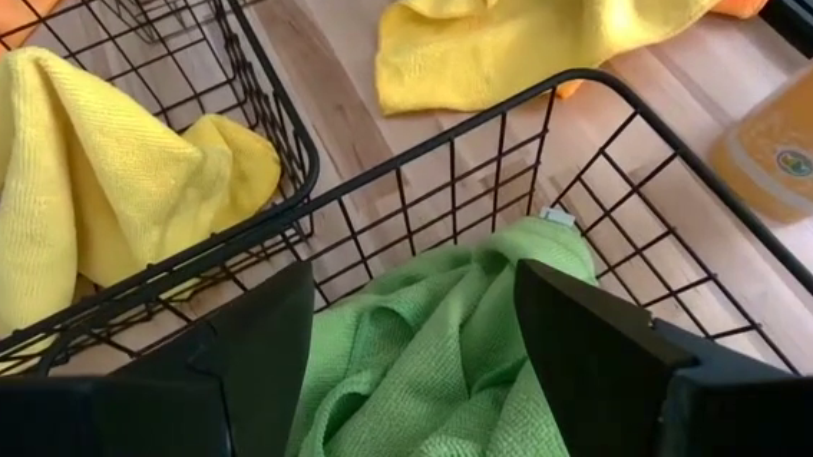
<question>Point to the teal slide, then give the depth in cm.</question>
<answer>teal slide not visible</answer>
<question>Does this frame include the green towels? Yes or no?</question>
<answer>yes</answer>
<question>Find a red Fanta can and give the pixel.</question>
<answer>not in this picture</answer>
